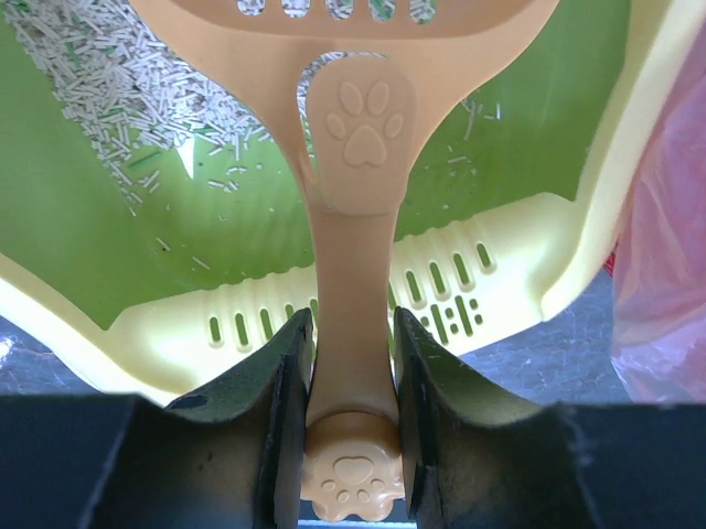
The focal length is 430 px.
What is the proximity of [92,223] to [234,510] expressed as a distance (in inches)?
8.67

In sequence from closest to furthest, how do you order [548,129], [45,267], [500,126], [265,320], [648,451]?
1. [648,451]
2. [45,267]
3. [265,320]
4. [548,129]
5. [500,126]

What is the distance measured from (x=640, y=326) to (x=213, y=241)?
23.0 centimetres

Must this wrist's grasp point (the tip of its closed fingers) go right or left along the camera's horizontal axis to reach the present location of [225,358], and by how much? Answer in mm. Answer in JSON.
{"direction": "left", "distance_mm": 62}

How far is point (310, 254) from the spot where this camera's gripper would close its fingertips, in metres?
0.142

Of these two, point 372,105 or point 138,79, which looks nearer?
point 372,105

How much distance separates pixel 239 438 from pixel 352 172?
6.2cm

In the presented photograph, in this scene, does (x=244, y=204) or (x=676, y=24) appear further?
(x=244, y=204)

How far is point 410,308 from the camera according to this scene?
0.691 feet

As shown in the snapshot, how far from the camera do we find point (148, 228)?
258mm

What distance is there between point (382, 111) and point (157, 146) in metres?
0.187

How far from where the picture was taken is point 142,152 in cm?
23.6

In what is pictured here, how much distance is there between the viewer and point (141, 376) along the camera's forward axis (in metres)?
0.191

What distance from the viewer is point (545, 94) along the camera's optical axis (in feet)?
0.739

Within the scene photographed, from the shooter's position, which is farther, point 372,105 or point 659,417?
point 372,105

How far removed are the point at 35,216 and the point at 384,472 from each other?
0.633 feet

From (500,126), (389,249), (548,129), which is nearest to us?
(389,249)

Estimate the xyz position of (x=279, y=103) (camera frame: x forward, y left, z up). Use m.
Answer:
(0.096, 0.018, 0.036)

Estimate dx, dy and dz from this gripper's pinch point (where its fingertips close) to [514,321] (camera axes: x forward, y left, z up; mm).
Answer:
(72, -82, -9)

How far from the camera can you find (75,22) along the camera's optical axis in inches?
7.84

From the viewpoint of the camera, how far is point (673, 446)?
3.2 cm

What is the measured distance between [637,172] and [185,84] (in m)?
0.212

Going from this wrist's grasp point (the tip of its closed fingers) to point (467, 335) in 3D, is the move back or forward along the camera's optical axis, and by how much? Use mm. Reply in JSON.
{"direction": "forward", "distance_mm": 72}

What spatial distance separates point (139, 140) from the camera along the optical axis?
232 millimetres

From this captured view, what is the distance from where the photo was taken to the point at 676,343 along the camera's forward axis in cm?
15.9

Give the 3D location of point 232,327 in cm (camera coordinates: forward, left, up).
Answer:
(20.5, 6.1, -3.0)

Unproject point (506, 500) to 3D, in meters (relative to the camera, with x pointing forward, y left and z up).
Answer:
(0.052, -0.018, -0.028)
